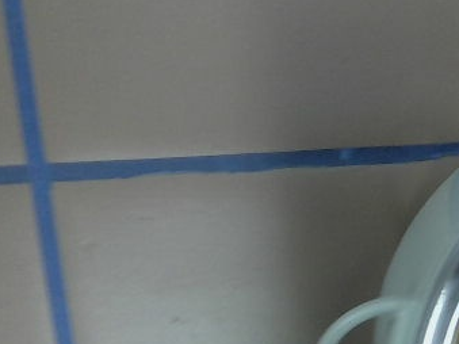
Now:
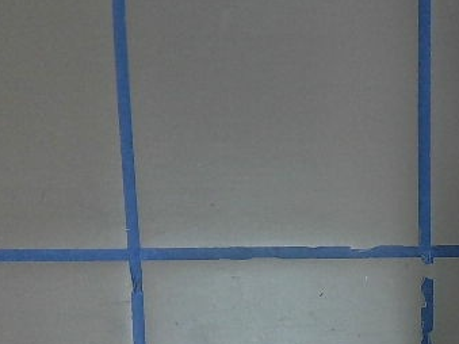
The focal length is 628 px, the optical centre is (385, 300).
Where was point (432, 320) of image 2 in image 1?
out of view
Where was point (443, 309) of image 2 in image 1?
out of view
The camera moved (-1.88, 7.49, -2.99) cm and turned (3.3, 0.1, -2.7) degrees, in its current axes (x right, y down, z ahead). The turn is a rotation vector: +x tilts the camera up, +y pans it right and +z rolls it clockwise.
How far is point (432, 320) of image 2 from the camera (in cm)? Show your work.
Match in image 1: out of view, so can't triangulate
Depth ≈ 53.0 cm
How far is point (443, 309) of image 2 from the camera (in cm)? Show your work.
Match in image 1: out of view, so can't triangulate
Depth ≈ 52.9 cm
